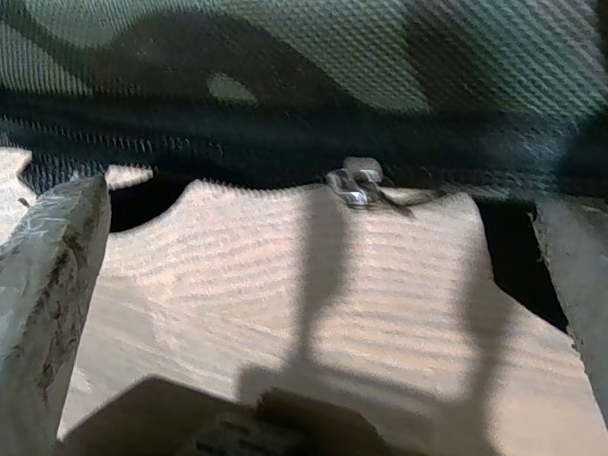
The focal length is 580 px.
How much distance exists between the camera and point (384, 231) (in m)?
0.313

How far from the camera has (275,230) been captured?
1.126 feet

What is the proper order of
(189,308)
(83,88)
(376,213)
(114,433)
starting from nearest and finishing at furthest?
1. (83,88)
2. (376,213)
3. (189,308)
4. (114,433)

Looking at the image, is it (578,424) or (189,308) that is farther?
(189,308)

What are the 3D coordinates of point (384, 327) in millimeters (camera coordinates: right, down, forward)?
(46, 58, 337)

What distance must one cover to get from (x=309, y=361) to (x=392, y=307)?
0.246 ft

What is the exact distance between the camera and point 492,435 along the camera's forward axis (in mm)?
335

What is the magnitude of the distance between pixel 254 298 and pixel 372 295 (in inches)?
3.21

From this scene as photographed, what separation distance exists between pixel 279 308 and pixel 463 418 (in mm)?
126

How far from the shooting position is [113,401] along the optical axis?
1.611ft

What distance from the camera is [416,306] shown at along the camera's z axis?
32.2 centimetres

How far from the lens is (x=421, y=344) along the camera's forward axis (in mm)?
331

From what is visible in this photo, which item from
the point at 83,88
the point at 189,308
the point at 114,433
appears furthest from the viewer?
the point at 114,433

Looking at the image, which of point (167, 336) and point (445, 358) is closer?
point (445, 358)

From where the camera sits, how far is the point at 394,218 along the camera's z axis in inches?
12.09

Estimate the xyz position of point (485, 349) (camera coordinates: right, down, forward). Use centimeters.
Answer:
(9.7, 6.5, 31.5)

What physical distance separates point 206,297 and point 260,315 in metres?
0.042

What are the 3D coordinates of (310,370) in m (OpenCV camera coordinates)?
(0.004, 0.093, 0.375)

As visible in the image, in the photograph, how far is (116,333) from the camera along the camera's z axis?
449mm

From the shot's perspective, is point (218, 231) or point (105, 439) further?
point (105, 439)

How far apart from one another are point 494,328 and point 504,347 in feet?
0.040

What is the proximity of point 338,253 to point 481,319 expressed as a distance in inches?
3.31

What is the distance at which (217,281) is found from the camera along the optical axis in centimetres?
37.9
